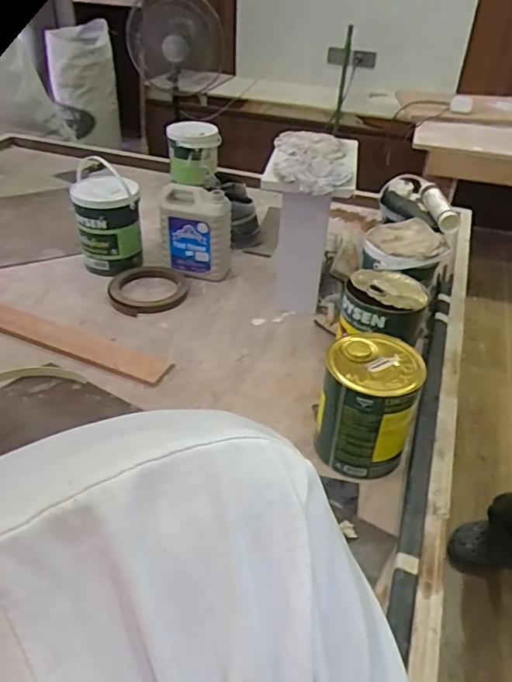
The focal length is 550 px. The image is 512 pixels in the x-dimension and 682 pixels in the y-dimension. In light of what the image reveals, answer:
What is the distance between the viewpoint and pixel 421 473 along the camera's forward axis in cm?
92.4

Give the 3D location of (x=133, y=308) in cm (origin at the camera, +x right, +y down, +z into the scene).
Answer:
(-30.7, -8.3, 137.1)

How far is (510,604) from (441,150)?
4.706ft

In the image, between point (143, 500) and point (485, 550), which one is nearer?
point (143, 500)

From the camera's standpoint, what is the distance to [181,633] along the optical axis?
0.599ft

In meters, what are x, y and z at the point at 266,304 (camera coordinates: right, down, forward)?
(0.026, -0.093, 1.379)

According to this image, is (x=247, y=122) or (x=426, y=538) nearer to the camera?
(x=426, y=538)

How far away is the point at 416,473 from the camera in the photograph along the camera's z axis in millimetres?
936

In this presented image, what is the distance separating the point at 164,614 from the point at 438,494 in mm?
799

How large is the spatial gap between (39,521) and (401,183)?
1389mm

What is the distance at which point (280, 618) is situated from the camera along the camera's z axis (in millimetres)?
188

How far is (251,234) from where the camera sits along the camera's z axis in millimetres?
1625

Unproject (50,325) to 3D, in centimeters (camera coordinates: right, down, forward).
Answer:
(-49.2, -3.8, 131.0)

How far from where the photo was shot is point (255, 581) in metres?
0.19

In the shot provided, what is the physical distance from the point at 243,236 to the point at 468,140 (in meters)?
0.94

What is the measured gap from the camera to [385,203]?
140.6 centimetres

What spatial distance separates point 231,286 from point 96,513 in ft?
4.30

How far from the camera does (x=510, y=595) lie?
3.802ft

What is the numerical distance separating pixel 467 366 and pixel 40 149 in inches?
77.10

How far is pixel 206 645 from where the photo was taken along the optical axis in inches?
7.21

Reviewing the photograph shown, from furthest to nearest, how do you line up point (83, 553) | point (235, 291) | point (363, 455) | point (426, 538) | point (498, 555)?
point (235, 291) → point (498, 555) → point (363, 455) → point (426, 538) → point (83, 553)

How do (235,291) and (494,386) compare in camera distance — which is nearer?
(235,291)

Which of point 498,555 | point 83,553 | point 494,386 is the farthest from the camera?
point 494,386
